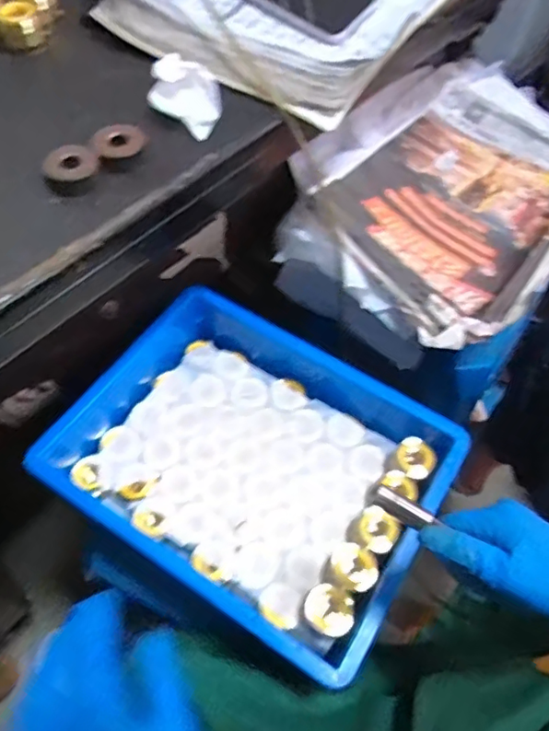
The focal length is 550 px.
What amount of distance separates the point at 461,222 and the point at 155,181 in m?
0.40

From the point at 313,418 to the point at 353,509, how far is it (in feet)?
0.34

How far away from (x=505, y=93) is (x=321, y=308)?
0.41 meters

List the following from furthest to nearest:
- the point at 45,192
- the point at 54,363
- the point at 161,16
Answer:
the point at 54,363 > the point at 161,16 > the point at 45,192

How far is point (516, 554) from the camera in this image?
0.34m

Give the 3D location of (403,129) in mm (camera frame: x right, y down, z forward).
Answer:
(167, -304, 709)

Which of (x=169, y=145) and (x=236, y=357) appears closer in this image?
(x=169, y=145)

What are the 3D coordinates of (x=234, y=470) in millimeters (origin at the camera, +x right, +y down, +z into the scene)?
(-42, 110, 572)

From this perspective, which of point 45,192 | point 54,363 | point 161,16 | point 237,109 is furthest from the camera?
point 54,363

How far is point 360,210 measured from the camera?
60.5cm

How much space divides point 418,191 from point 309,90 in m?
0.25

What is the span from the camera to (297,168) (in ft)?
2.04

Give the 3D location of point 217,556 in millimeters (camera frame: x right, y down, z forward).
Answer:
(-54, 181, 521)

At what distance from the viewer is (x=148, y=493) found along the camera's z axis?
553 mm

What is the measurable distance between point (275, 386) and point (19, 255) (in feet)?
1.00

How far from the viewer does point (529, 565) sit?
0.33 meters

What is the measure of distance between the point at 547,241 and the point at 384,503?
1.459ft

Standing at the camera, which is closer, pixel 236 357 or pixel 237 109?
pixel 237 109

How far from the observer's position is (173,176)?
0.44 metres

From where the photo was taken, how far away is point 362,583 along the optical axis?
1.620 ft

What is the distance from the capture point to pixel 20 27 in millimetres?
498

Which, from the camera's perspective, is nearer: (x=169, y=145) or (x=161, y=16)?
(x=169, y=145)

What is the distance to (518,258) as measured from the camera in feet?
2.11
